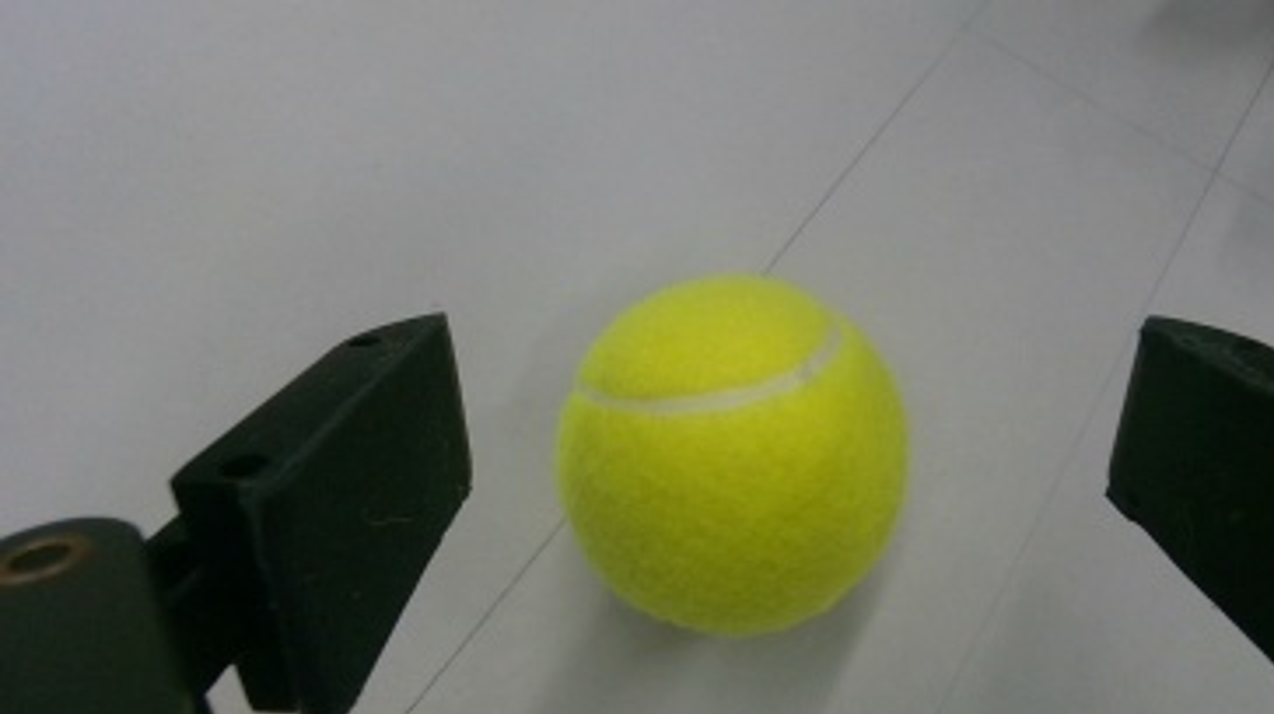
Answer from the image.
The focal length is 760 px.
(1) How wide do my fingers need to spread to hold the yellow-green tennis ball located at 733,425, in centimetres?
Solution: 6.0 cm.
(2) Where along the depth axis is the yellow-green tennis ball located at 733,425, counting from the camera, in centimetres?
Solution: 11.7 cm.
